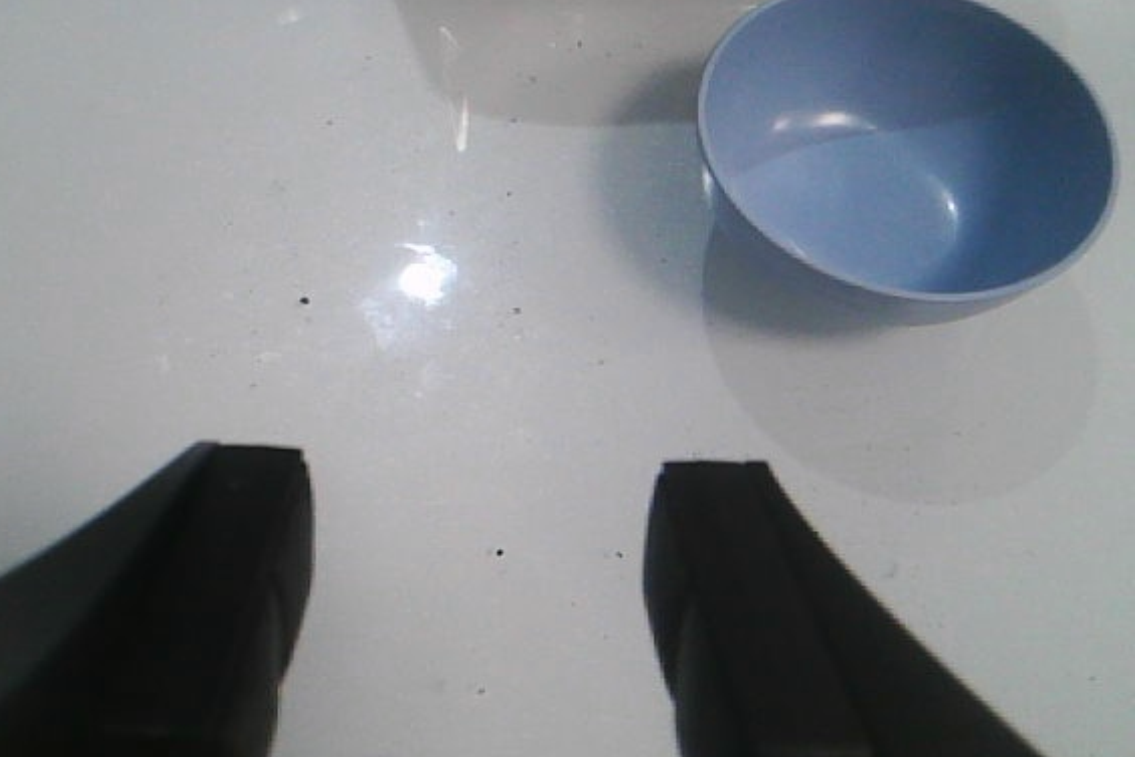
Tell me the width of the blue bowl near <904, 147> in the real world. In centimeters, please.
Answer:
13.2 cm
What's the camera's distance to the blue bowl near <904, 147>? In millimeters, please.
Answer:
386 mm
